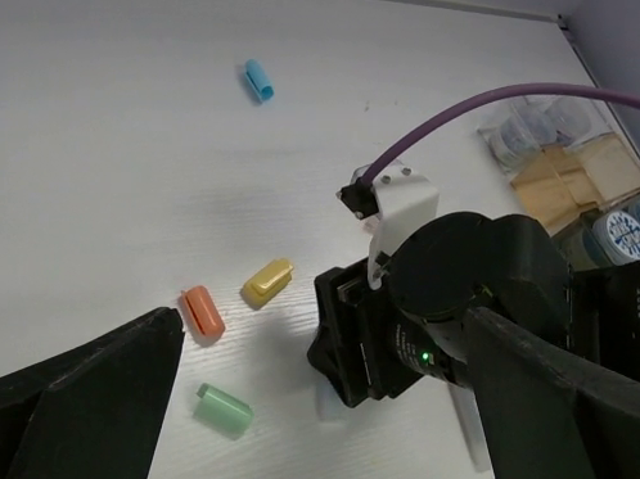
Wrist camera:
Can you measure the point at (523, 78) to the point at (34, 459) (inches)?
31.0
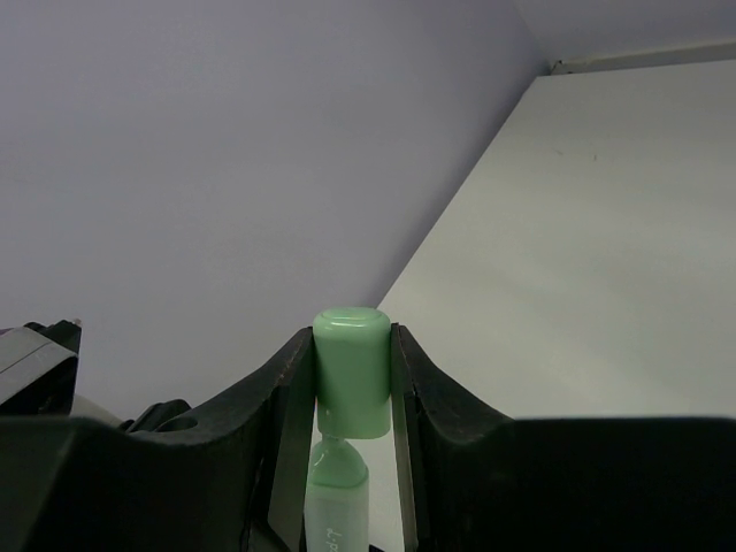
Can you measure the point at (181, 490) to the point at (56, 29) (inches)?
20.9
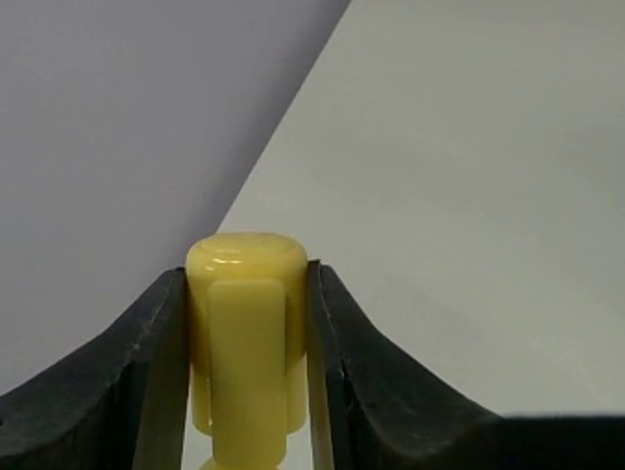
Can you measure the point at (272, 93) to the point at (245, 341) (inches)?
21.0
